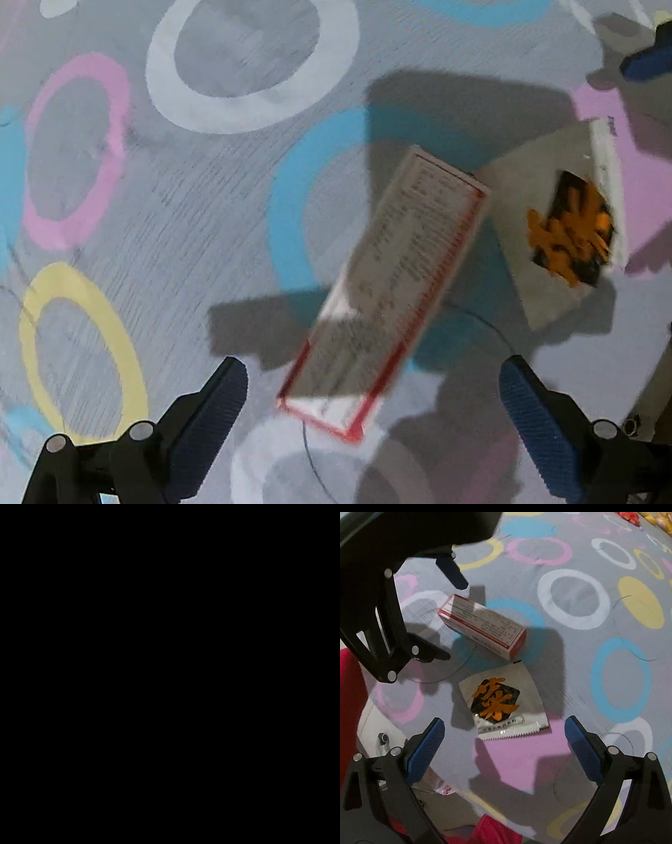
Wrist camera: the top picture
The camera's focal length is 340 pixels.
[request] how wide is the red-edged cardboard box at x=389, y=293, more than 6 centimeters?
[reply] no
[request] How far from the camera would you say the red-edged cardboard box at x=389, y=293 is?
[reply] Estimated at 108 millimeters.
